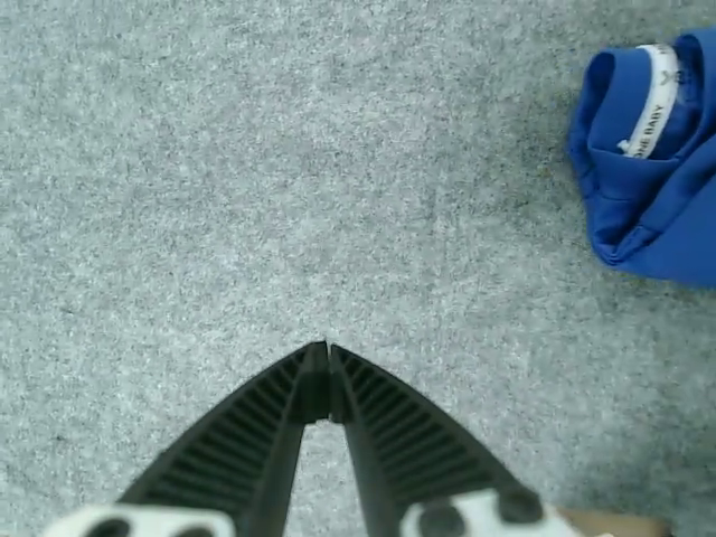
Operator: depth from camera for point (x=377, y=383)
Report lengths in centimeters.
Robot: The depth is 11.1 cm.
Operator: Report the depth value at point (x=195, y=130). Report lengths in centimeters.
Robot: About 28.0 cm.
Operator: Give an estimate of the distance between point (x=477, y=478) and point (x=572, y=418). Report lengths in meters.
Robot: Approximately 0.192 m.
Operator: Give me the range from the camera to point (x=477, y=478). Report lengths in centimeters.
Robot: The depth is 8.3 cm.
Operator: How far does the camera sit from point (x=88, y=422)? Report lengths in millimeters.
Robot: Somewhere near 311 mm.
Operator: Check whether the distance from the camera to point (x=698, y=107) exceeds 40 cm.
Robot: No
